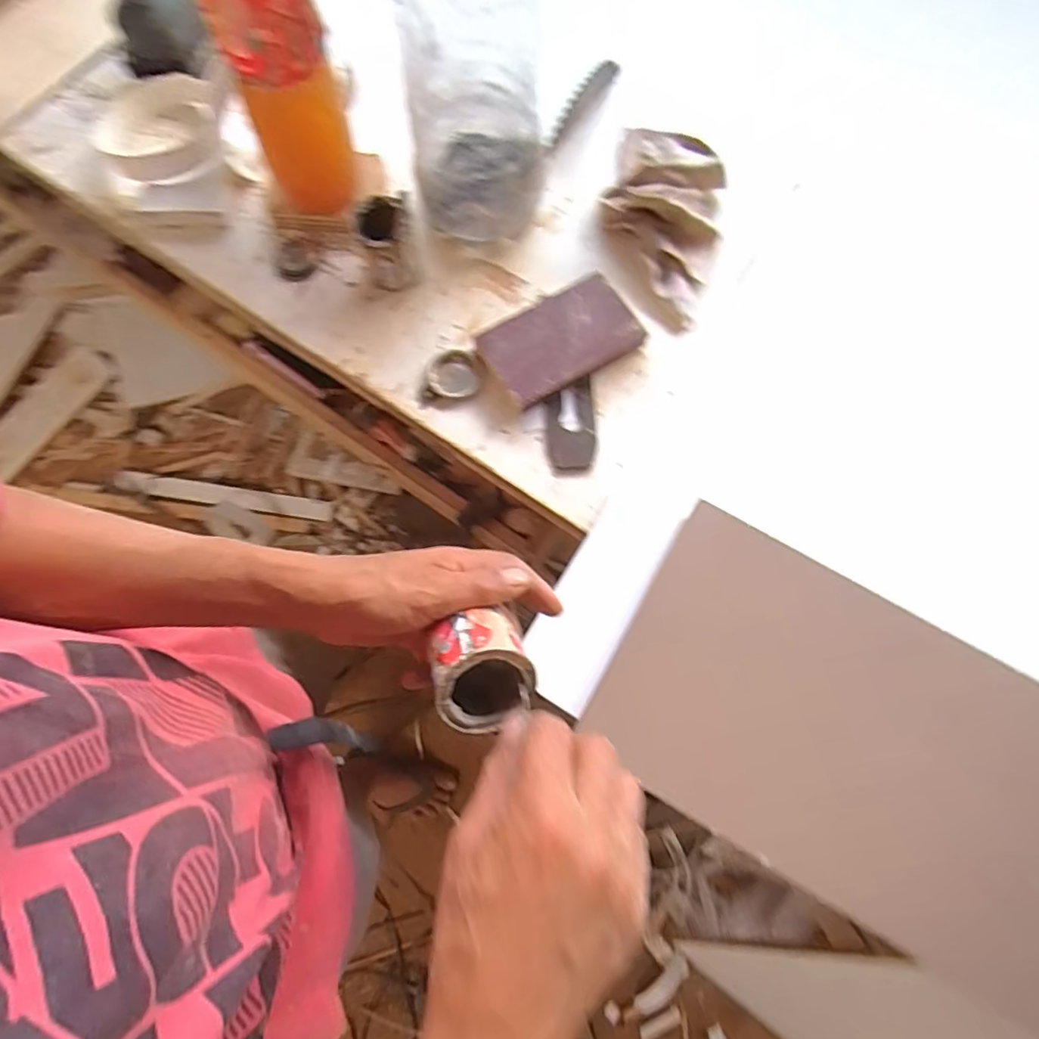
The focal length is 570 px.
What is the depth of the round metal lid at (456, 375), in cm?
50.9
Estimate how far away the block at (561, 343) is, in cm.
51.0
